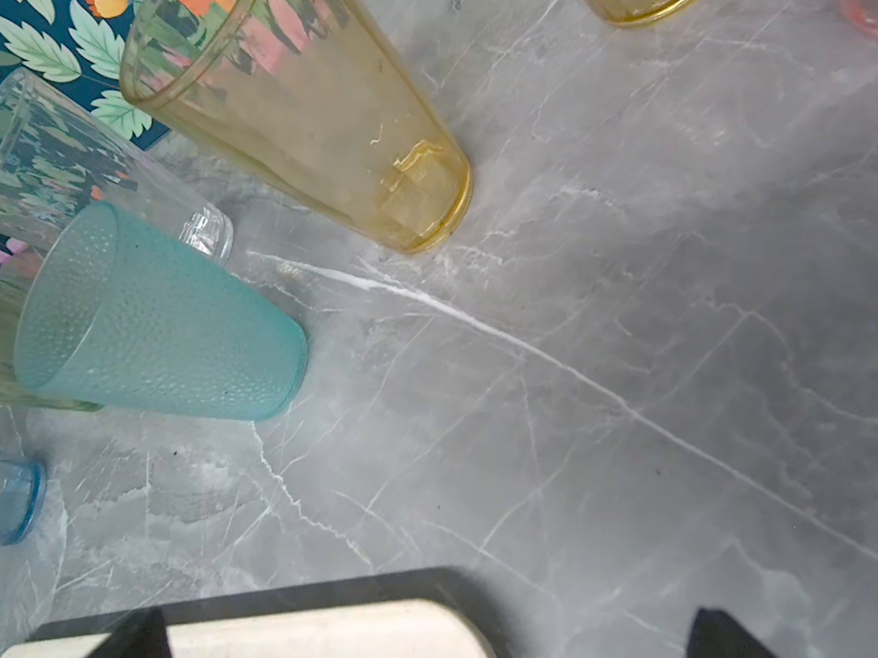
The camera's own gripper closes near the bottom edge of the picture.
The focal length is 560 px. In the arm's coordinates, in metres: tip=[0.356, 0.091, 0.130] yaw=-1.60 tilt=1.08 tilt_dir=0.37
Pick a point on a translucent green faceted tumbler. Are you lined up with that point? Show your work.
Translucent green faceted tumbler: pixel (143, 329)
Spot straight below the gripper: (634, 635)
Gap right in the picture ≈ -0.146 m
Gap up in the picture ≈ 0.104 m
Picture right, in the arm's axes = (cos(yaw), sin(yaw)) = (cos(-1.60), sin(-1.60)) = (-0.029, -1.000)
Picture up, in the arm's axes = (-sin(yaw), cos(yaw)) = (1.000, -0.029)
Move = gap right × picture right + gap up × picture up = -0.146 × (-0.029, -1.000) + 0.104 × (1.000, -0.029) = (0.108, 0.143) m
New position = tip + move = (0.356, 0.091) + (0.108, 0.143) = (0.464, 0.234) m
Length of the move = √(0.108² + 0.143²) = 0.179 m
Lined up (within 0.02 m)? 0.179 ≥ 0.02, so no
